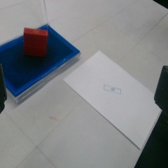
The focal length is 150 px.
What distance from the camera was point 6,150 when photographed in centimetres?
16.4

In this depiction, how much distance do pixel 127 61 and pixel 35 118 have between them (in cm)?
20.9

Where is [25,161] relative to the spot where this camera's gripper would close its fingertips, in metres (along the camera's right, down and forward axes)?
(-0.060, 0.092, 0.057)

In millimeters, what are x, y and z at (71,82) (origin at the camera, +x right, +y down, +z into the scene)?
(-21, -3, 241)

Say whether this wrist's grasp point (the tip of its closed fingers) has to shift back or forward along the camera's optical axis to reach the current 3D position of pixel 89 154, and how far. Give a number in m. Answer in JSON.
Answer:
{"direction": "forward", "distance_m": 0.083}

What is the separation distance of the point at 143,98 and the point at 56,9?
26.0cm

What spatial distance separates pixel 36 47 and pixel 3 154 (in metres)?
0.145

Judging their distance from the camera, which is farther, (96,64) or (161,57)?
(161,57)

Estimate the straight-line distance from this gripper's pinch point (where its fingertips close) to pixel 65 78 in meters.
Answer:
0.137

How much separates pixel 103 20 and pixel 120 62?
0.428 ft

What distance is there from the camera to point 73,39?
11.74 inches

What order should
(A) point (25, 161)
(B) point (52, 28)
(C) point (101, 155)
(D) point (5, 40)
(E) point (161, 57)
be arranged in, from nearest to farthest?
(A) point (25, 161) → (C) point (101, 155) → (D) point (5, 40) → (B) point (52, 28) → (E) point (161, 57)

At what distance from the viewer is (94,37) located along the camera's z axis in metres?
0.320

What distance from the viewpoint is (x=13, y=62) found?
212 millimetres

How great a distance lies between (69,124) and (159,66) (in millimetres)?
239

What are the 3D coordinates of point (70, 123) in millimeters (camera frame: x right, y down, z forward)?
(-19, 53, 205)

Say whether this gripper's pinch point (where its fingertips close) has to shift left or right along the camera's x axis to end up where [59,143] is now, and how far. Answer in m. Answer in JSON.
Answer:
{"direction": "left", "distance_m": 0.025}

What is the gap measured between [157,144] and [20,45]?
0.255m

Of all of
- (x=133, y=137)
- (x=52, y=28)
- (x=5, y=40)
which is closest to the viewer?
(x=133, y=137)

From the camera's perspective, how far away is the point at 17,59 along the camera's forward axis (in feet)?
0.714

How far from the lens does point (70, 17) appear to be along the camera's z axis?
0.333m

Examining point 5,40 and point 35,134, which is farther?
point 5,40

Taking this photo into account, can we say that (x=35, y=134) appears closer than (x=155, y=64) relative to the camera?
Yes

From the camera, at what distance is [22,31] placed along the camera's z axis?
0.870 feet

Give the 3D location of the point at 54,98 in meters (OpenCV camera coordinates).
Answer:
(-0.042, 0.021, 0.218)

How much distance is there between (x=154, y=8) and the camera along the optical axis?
1.595 feet

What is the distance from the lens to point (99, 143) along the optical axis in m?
0.202
